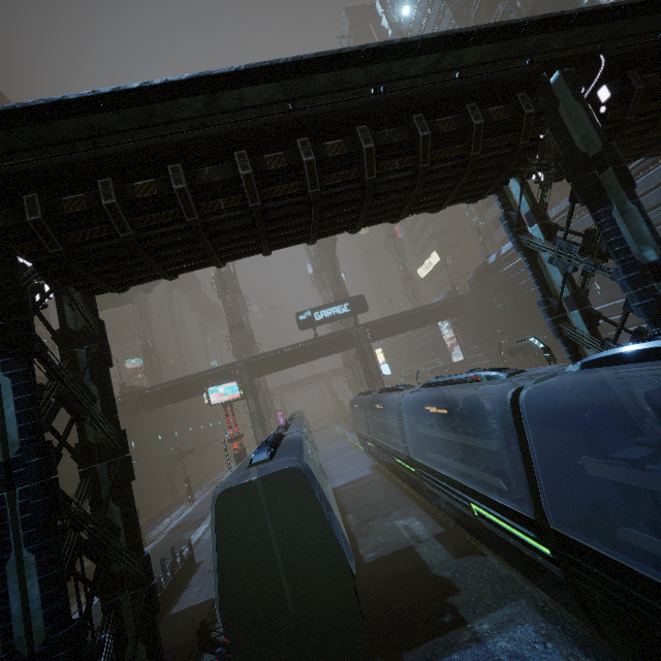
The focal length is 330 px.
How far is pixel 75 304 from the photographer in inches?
324

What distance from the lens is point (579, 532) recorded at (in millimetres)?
6473

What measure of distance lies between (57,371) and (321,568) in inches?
270

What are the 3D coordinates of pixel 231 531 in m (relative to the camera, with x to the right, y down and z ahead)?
(-2.09, 4.26, 7.00)

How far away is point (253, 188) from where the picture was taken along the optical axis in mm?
6910

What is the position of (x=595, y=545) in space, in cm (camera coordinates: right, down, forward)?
(445, 362, 555)

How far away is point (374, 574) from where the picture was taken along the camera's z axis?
501 inches

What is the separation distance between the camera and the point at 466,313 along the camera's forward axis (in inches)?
1543

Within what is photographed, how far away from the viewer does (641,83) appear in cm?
813

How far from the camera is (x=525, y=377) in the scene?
32.7 meters

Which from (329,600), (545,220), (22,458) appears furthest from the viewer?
(545,220)

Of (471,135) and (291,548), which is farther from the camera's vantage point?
(471,135)

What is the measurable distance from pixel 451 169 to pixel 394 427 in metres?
18.1

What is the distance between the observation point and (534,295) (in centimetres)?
2828

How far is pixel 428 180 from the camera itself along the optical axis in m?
8.19

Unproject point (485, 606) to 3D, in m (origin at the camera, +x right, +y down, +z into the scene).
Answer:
(4.44, 7.89, 9.44)

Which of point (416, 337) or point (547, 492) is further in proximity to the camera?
point (416, 337)

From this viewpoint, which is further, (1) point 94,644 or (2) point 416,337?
(2) point 416,337

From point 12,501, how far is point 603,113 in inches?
602

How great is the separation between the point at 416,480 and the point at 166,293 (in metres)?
73.7

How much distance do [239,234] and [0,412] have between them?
5.61 meters

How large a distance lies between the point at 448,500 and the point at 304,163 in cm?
1171

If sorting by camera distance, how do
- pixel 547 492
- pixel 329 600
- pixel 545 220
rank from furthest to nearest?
pixel 545 220
pixel 329 600
pixel 547 492
